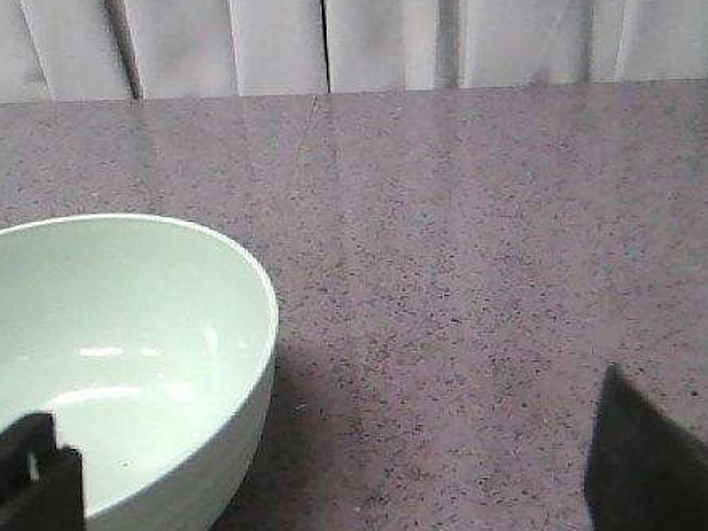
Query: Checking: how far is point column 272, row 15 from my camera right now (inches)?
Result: 28.8 in
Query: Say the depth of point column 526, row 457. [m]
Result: 0.376 m
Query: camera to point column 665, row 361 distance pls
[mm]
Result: 427 mm
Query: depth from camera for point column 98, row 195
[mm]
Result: 620 mm
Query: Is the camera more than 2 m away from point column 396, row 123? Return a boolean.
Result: False
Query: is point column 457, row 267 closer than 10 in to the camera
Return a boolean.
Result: False
